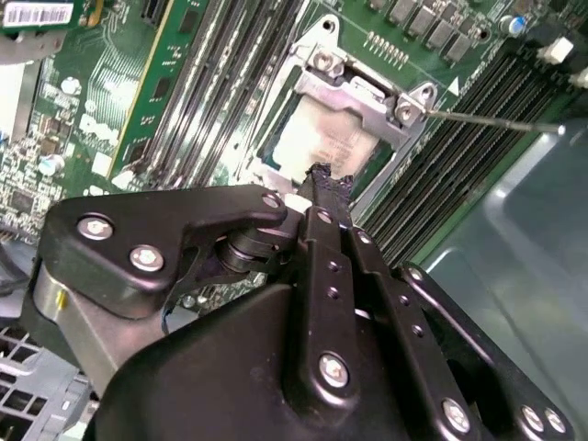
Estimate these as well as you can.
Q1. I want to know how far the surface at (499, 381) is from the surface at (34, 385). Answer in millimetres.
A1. approx. 254 millimetres

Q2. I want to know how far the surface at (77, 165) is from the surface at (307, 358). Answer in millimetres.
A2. approx. 184 millimetres

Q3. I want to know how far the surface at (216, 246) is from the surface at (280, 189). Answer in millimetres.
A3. approx. 88 millimetres

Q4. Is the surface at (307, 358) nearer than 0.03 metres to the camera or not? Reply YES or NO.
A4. NO

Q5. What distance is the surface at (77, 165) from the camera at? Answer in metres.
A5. approx. 0.194 metres

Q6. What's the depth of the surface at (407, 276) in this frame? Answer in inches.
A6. approx. 4.6 inches

